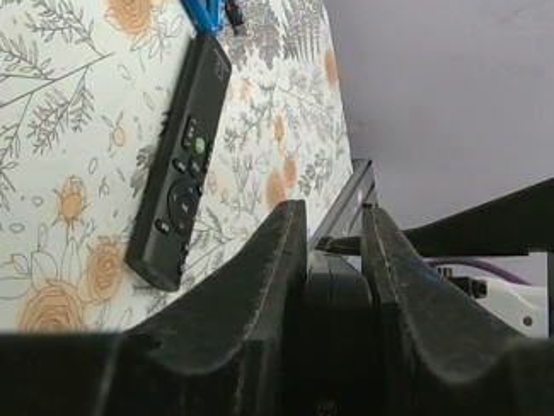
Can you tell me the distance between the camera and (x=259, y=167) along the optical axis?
495 millimetres

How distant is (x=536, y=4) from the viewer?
0.661 metres

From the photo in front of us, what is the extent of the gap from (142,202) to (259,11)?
22.4 cm

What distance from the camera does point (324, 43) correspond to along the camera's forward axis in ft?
2.183

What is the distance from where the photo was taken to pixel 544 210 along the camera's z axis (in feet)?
0.566

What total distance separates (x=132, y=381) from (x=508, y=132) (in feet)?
2.452

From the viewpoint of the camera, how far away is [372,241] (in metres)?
0.116

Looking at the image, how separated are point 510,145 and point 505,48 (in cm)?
11.3

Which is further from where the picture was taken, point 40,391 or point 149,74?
point 149,74

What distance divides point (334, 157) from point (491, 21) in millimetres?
225

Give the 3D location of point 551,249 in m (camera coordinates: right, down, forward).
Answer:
(0.072, 0.011, 0.171)

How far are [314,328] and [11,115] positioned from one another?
206 mm

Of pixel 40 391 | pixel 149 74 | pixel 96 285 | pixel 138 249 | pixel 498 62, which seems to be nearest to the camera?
pixel 40 391

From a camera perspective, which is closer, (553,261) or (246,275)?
(246,275)

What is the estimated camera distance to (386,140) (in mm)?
779

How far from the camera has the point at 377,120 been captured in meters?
0.771

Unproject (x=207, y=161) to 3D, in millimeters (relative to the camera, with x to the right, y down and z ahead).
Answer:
(-39, -27, 385)

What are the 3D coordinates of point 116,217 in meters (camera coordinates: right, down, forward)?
(-0.076, 0.004, 0.329)

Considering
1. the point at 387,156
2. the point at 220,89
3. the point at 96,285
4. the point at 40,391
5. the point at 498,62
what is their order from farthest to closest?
the point at 387,156 → the point at 498,62 → the point at 220,89 → the point at 96,285 → the point at 40,391

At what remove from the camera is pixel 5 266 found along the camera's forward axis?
0.263 metres

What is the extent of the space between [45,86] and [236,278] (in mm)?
214

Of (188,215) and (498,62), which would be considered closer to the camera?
(188,215)

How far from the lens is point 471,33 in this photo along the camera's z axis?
0.694 m
